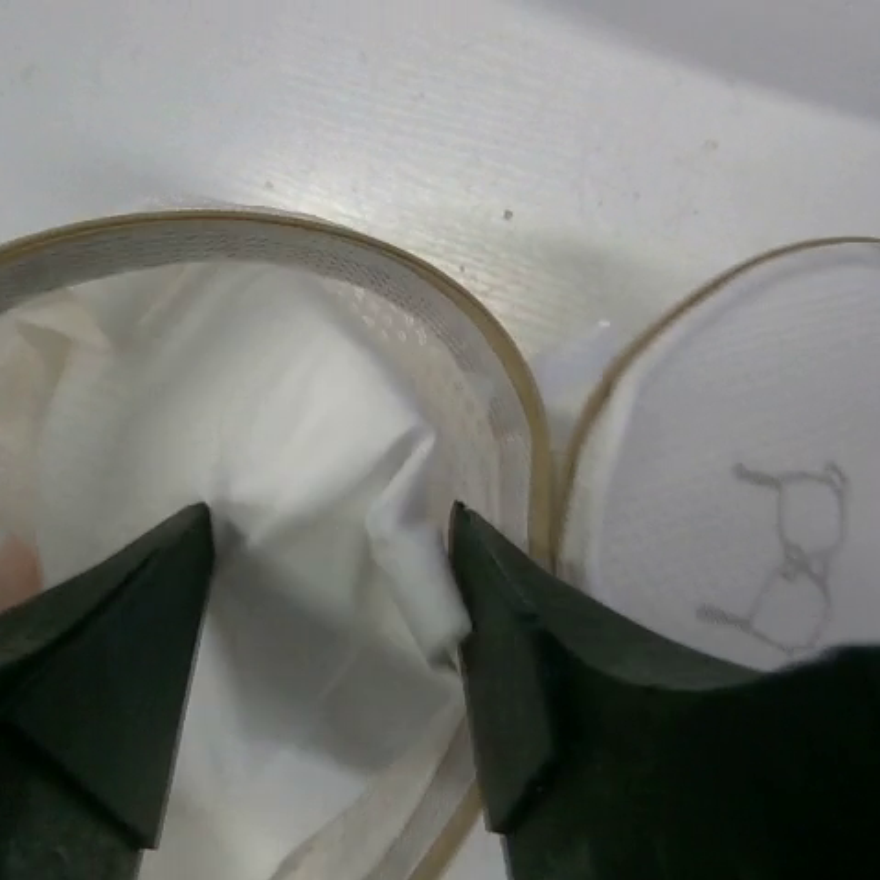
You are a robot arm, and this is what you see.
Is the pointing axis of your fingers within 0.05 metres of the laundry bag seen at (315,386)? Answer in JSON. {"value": true}
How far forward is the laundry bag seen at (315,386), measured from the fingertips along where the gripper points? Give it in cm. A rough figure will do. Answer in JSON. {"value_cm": 2}
